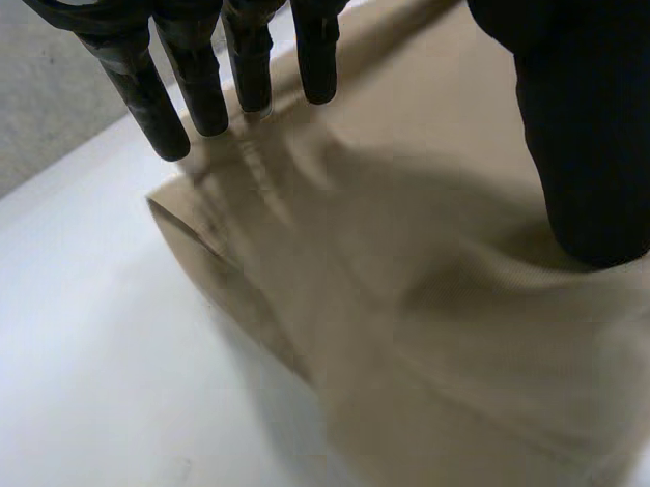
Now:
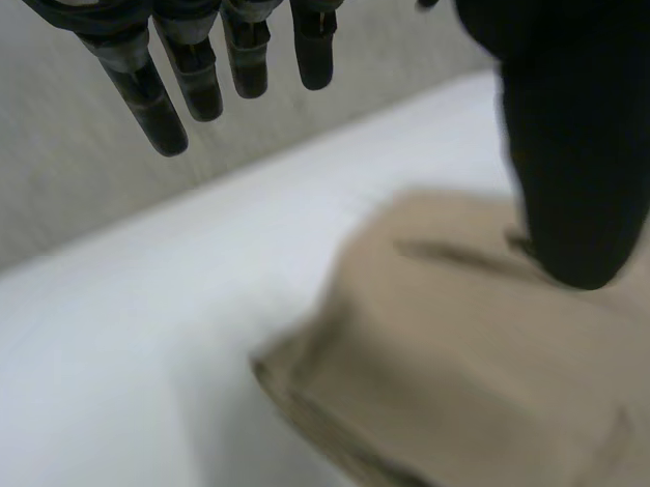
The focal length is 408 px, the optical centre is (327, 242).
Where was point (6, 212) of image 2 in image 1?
[33, 98]
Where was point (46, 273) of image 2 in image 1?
[90, 153]
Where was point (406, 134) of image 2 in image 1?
out of view
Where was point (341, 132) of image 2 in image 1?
out of view
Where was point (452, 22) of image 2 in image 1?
out of view
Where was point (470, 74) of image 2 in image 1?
out of view
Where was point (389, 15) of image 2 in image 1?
out of view
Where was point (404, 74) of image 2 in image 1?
out of view
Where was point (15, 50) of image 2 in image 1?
out of view
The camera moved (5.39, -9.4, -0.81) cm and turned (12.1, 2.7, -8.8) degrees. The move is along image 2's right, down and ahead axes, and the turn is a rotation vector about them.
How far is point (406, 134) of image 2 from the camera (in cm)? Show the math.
In image 1: out of view, so can't triangulate
Estimated depth ≈ 64.4 cm
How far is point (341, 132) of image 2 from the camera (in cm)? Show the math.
In image 1: out of view, so can't triangulate
Estimated depth ≈ 75.5 cm
